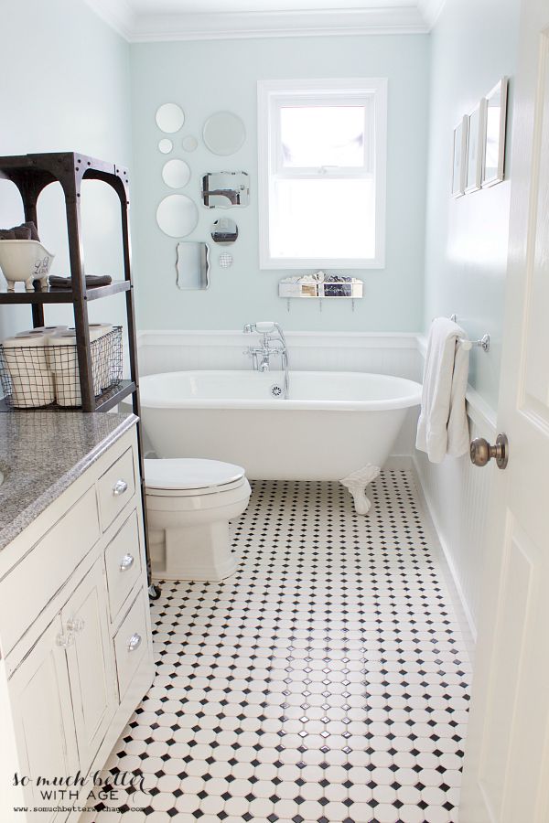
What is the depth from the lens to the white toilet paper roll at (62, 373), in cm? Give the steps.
Opposite edges: (60, 330), (67, 407)
Real size across the line of sight ≈ 24.3 cm
Size in the image = √((67 - 60)² + (407 - 330)²) = 77 px
Focal length ≈ 710 px
Depth = focal length × real size / size in the image = 710 × 24.3 / 77 = 224.1 cm
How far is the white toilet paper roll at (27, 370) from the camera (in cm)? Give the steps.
Opposite edges: (23, 333), (32, 408)
Real size across the line of sight ≈ 23.5 cm
Size in the image = √((32 - 23)² + (408 - 333)²) = 76 px
Depth = focal length × real size / size in the image = 710 × 23.5 / 76 = 219.5 cm
